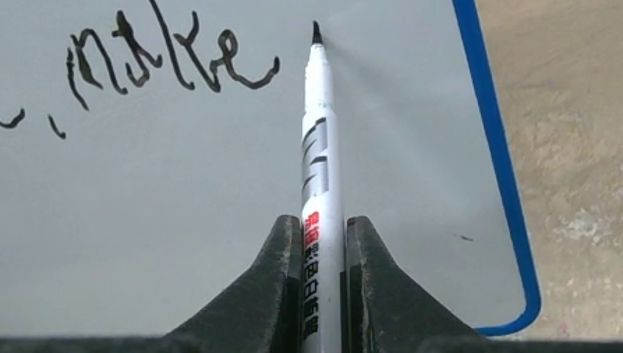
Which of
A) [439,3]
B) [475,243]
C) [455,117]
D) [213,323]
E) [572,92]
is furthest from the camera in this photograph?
[572,92]

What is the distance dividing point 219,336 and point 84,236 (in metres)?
0.201

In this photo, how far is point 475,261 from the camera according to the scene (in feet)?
0.739

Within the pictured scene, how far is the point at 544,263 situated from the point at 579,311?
0.090ft

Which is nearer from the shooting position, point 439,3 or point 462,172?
point 439,3

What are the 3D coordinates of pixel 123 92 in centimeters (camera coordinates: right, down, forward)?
(-6.5, -2.9, 21.2)

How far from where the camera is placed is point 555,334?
26.3 centimetres

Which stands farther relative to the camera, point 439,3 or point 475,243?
point 475,243

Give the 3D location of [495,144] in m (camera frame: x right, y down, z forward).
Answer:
(0.060, -0.010, 0.194)

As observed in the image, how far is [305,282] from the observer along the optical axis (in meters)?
0.121

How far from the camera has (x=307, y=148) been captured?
15.9 centimetres

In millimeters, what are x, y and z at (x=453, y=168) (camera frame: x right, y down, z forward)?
(48, -3, 203)

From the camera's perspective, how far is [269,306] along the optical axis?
3.69 inches

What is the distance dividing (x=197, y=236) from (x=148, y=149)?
4.4 cm

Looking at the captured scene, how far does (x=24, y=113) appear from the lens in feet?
0.750

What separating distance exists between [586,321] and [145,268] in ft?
0.638

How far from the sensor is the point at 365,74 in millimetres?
186

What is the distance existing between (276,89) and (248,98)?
10 millimetres

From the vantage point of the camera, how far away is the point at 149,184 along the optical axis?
0.238 meters

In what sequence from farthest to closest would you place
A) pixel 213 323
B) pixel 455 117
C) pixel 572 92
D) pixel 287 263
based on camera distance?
pixel 572 92
pixel 455 117
pixel 287 263
pixel 213 323

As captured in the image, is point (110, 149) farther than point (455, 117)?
Yes

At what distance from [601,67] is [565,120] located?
1.47 inches

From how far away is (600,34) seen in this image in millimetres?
327
